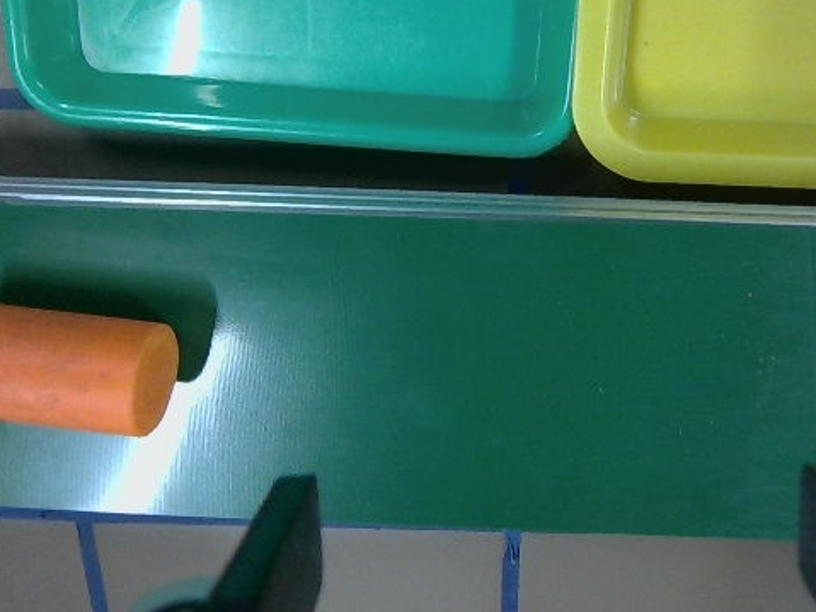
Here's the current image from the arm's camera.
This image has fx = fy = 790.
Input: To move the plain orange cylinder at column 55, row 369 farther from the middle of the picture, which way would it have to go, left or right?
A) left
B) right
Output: A) left
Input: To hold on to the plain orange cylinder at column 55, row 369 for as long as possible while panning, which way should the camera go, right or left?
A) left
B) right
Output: A) left
